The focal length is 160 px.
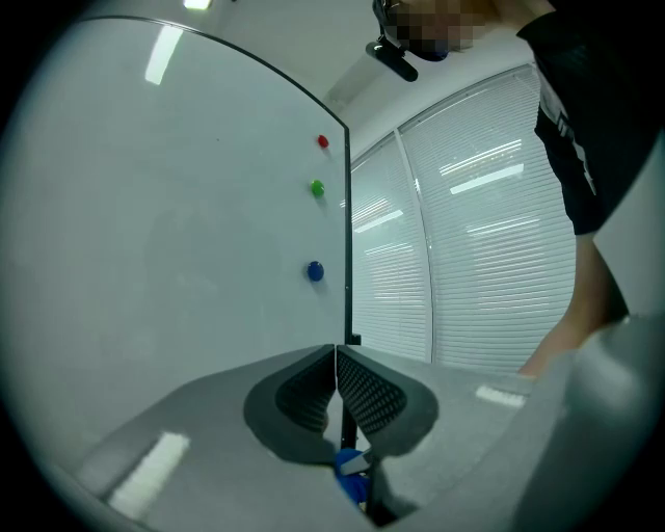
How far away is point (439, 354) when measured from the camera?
54.7 centimetres

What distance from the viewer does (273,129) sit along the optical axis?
0.184 meters

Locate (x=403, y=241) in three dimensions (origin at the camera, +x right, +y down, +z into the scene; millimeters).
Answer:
(368, -129, 777)

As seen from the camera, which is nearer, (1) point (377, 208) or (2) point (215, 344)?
(2) point (215, 344)

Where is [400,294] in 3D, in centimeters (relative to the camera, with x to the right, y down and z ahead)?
(33.8, 14.4, 74.9)

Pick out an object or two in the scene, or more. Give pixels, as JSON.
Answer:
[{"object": "whiteboard", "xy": [176, 229]}]

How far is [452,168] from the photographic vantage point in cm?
59.9

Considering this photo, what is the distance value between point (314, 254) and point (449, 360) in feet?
2.349

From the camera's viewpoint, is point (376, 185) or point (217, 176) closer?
point (217, 176)

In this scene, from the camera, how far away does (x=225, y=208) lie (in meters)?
0.140

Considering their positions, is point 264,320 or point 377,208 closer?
point 264,320

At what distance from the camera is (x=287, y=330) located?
0.179 meters

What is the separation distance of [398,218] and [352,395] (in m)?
0.891

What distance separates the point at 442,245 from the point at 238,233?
2.478 feet

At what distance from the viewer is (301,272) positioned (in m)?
0.207

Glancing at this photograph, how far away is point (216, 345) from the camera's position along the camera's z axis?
0.120 metres

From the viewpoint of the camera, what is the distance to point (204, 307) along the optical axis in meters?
0.118

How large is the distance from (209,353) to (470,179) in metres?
0.988
